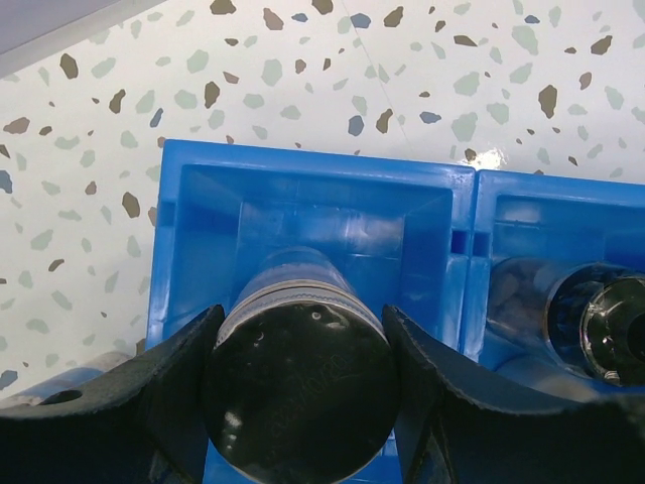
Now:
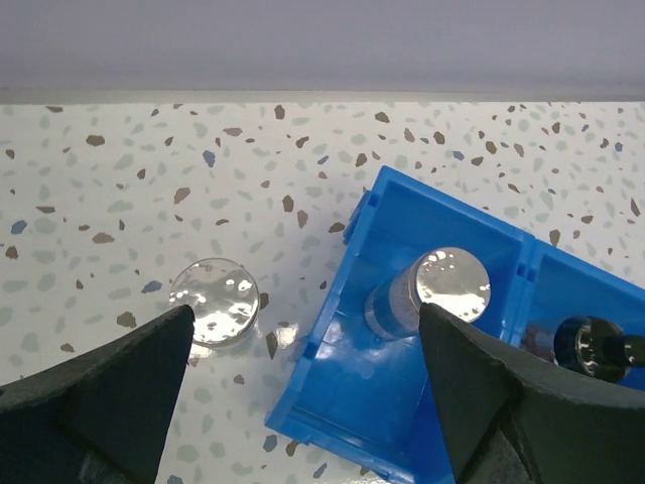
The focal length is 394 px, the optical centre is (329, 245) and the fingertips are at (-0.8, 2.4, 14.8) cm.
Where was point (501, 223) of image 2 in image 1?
[408, 166]
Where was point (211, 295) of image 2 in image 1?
out of view
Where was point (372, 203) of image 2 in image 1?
[166, 220]
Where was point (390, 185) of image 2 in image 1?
[190, 169]
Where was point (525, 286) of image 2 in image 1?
[471, 265]
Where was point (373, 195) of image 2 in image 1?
[165, 203]
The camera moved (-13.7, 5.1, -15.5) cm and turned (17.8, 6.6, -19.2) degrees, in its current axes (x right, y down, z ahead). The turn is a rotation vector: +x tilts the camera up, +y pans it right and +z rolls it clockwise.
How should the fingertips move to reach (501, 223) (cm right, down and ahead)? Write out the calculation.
In image 1: (408, 166)
Lens distortion: small
Corrected for the turn = (408, 166) rotated by (-17.8, -6.6, 19.2) degrees = (363, 310)
Disparity in x = 363 − 501 = -138 px
Pixels from centre = 363 − 329 = 34 px
Depth = (focal length × move right − pixels from centre × move ahead) ÷ disparity = (394 × (-13.7) − 34 × (-15.5)) ÷ (-138) = (-5397.8 − (-527)) ÷ (-138) = -4870.8 ÷ (-138) = 35.3 cm
Right of the camera = (x − centre x) × depth ÷ focal length = (501 − 329) × 35.3 ÷ 394 = 15.4 cm
Down from the camera = (y − centre y) × depth ÷ focal length = (223 − 245) × 35.3 ÷ 394 = -2.0 cm
Offset = (right, down, depth) − fingertips = (15.4, -2.0, 35.3) − (-0.8, 2.4, 14.8) = (16.2, -4.4, 20.5) cm
Between the fingers? no
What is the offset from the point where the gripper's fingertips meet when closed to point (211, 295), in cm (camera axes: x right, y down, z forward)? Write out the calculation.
In image 1: out of view, so can't triangulate
Depth by eye ≈ 25.4 cm
Right of the camera = (x − centre x) × depth ÷ focal length = (211 − 329) × 25.4 ÷ 394 = -7.6 cm
Down from the camera = (y − centre y) × depth ÷ focal length = (295 − 245) × 25.4 ÷ 394 = 3.2 cm
Offset = (right, down, depth) − fingertips = (-7.6, 3.2, 25.4) − (-0.8, 2.4, 14.8) = (-6.8, 0.8, 10.6) cm
Between the fingers? no
